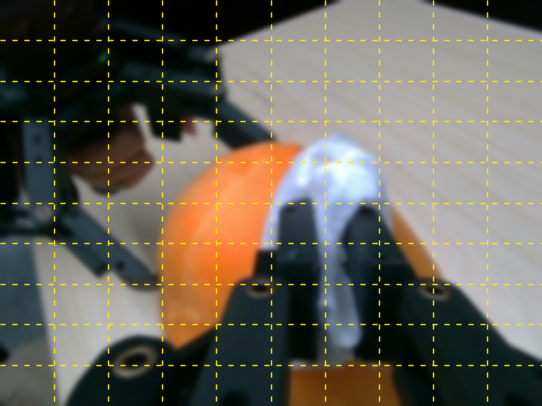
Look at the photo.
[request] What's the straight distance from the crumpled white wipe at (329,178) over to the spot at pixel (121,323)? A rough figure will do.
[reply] 0.21m
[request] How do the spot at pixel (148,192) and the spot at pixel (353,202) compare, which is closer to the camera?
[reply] the spot at pixel (353,202)
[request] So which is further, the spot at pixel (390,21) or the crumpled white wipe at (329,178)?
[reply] the spot at pixel (390,21)
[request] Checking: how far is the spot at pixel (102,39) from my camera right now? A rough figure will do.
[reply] 0.18m
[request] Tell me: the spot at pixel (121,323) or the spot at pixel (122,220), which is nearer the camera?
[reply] the spot at pixel (121,323)
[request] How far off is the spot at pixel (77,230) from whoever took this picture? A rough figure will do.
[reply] 0.14m
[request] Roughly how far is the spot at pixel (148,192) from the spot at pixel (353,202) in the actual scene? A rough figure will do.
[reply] 0.28m
